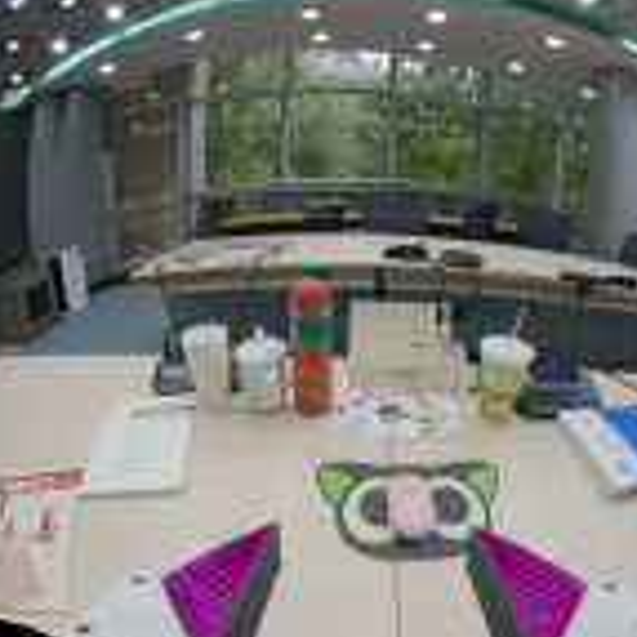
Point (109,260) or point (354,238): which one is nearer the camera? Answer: Point (354,238), I think.
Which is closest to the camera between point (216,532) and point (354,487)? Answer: The nearer one is point (216,532).
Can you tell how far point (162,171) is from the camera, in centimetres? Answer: Maybe 493 centimetres.
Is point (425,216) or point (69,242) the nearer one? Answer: Point (425,216) is closer to the camera.
